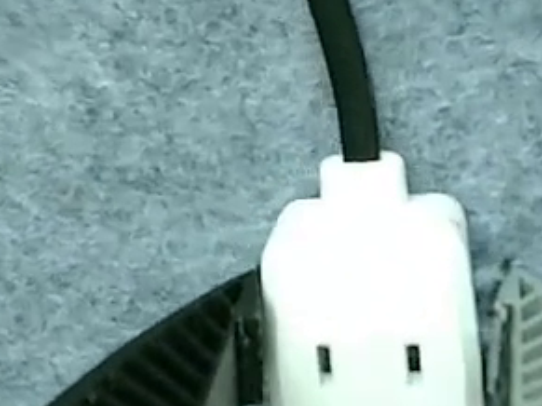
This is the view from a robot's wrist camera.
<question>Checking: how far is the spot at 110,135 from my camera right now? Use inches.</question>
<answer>5.1 inches</answer>
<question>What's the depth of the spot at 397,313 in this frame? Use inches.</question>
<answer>4.3 inches</answer>
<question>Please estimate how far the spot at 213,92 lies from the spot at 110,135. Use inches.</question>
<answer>0.7 inches</answer>
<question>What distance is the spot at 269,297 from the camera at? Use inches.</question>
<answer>4.5 inches</answer>
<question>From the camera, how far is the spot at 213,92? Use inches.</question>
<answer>4.8 inches</answer>
